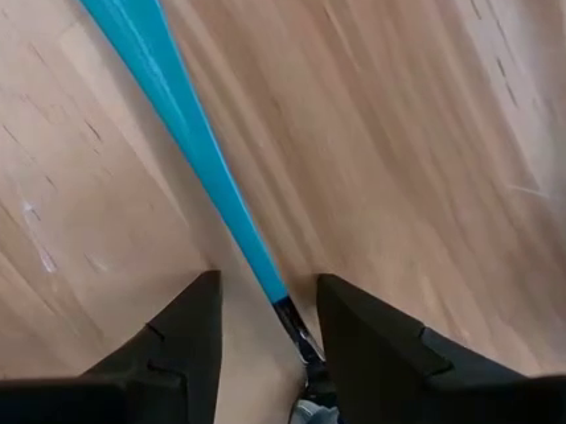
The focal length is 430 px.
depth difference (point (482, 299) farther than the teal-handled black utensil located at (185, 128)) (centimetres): 2.0
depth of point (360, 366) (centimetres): 8.0
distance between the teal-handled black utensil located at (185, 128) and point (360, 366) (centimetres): 6.0
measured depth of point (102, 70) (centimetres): 8.7
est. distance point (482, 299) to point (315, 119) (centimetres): 6.3
